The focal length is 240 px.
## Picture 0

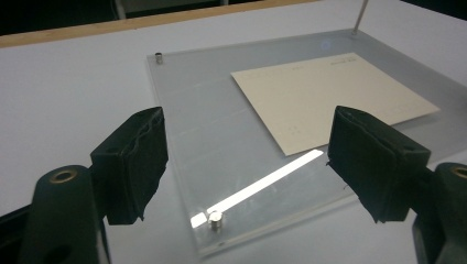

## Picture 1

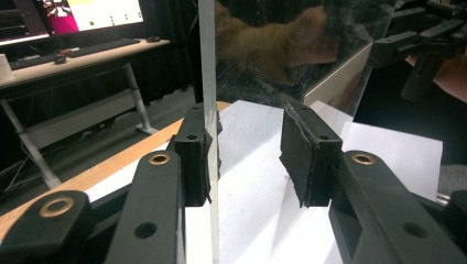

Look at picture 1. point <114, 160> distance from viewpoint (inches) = 22
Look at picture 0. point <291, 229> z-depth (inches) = 6
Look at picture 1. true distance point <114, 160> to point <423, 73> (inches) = 23
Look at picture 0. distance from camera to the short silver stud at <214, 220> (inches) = 6
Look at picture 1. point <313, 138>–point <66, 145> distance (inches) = 95
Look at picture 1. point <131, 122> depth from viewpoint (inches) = 91
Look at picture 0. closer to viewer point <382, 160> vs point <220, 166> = point <382, 160>
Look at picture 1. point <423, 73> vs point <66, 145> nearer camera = point <423, 73>
